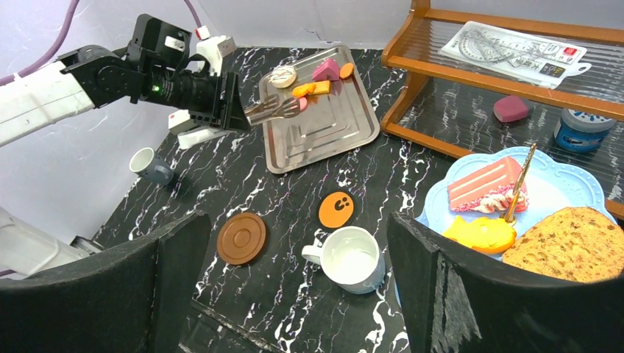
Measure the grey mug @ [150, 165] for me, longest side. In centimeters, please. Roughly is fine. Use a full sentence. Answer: From one end to the other, the grey mug @ [150, 165] is roughly 10 cm.
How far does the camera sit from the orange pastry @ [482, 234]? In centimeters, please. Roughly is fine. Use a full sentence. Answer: The estimated depth of the orange pastry @ [482, 234] from the camera is 29 cm.
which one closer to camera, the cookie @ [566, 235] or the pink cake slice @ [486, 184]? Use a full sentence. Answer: In the depth comparison of the cookie @ [566, 235] and the pink cake slice @ [486, 184], the closer one is the cookie.
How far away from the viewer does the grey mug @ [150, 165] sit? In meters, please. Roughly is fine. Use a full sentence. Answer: The grey mug @ [150, 165] lies at roughly 0.74 m from the camera.
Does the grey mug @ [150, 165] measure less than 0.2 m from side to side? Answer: Yep
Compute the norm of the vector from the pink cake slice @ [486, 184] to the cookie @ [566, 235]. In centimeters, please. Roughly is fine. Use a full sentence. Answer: distance from the pink cake slice @ [486, 184] to the cookie @ [566, 235] is roughly 7 cm
